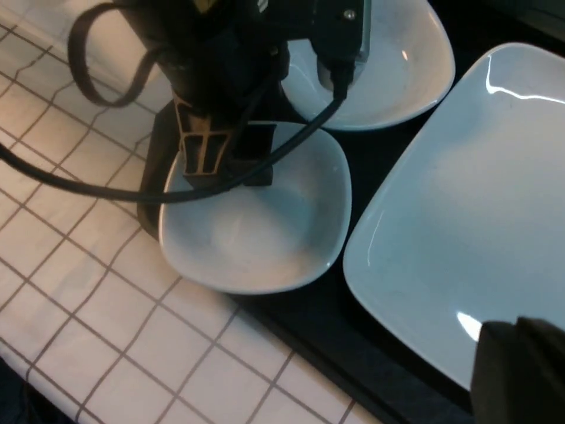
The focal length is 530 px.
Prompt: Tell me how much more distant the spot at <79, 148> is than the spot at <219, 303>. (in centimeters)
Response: 7.2

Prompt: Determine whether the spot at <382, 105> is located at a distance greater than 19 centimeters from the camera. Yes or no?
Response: Yes.

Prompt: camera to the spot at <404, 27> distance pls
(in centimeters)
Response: 41.2

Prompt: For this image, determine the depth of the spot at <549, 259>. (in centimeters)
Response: 33.4

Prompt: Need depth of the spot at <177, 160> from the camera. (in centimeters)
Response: 38.1

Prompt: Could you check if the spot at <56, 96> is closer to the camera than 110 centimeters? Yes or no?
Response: Yes.

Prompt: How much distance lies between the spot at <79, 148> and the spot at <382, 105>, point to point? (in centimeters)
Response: 24.0

